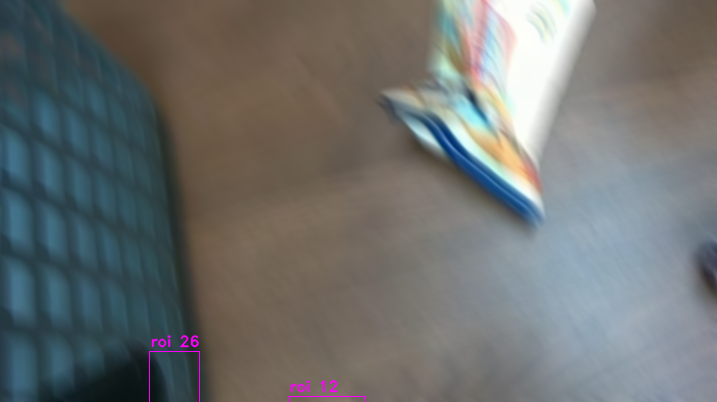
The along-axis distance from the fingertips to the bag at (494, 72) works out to 32.3 cm.
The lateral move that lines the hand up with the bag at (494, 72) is 4.4 cm right.
